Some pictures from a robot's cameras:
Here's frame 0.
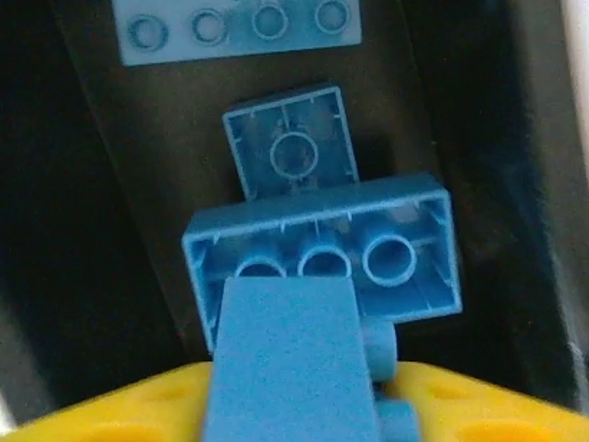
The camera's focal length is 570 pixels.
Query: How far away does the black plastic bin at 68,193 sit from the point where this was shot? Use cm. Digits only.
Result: 14.6
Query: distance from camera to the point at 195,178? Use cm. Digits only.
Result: 17.6
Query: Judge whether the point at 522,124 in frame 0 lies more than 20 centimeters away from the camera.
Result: no
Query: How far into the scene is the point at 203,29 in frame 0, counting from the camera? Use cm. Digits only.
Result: 14.3
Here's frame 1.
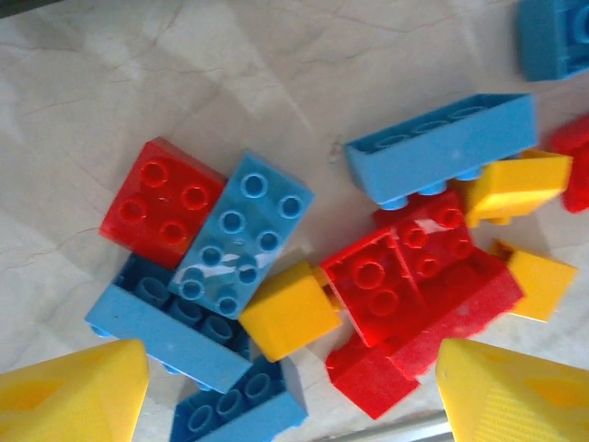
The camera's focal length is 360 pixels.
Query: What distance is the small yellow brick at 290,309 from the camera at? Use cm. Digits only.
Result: 15.8
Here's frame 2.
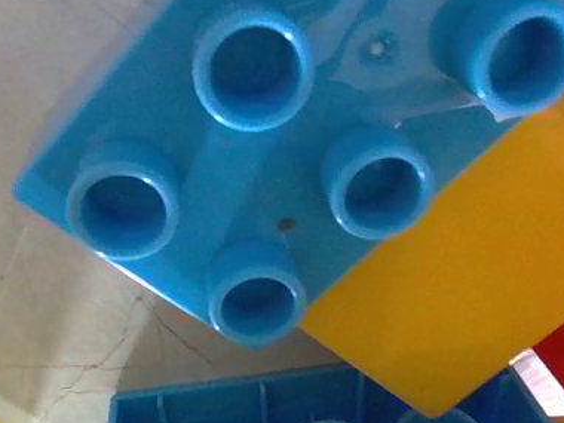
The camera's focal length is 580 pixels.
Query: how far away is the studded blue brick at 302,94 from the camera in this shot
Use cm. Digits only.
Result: 4.6
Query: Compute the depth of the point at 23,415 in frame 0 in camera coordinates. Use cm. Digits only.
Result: 11.5
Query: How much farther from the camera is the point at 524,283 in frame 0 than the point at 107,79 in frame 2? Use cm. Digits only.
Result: 7.8
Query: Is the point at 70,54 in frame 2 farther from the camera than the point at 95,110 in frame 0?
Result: no
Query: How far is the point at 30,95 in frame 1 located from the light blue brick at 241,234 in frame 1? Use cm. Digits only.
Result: 9.3
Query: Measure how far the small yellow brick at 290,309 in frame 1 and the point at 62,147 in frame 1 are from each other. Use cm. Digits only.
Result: 11.3
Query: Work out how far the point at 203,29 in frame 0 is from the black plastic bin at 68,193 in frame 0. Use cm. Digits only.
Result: 5.5
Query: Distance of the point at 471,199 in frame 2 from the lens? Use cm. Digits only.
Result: 6.3
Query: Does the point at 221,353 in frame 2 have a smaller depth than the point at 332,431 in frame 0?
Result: no
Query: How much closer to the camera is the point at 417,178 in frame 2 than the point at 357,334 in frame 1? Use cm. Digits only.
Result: 12.9
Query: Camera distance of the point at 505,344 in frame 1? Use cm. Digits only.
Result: 20.4
